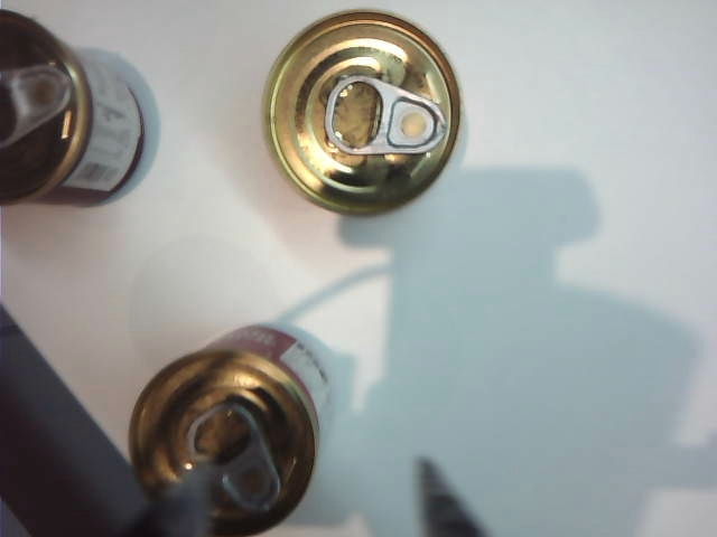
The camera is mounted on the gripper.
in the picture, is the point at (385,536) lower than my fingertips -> yes
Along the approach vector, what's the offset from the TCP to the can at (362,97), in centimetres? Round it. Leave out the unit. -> 8
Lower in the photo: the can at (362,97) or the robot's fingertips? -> the robot's fingertips
